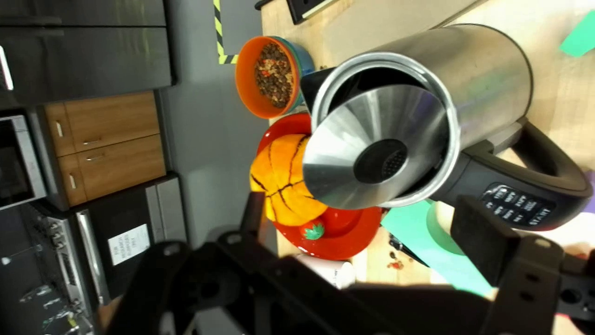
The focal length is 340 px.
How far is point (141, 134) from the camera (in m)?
2.451
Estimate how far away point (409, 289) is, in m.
0.095
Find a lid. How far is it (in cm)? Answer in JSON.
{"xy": [377, 143], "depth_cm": 21.1}
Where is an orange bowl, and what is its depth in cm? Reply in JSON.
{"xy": [254, 100], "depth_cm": 55.4}
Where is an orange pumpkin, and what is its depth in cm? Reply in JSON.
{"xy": [294, 207], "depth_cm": 50.6}
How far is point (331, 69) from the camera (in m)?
0.272
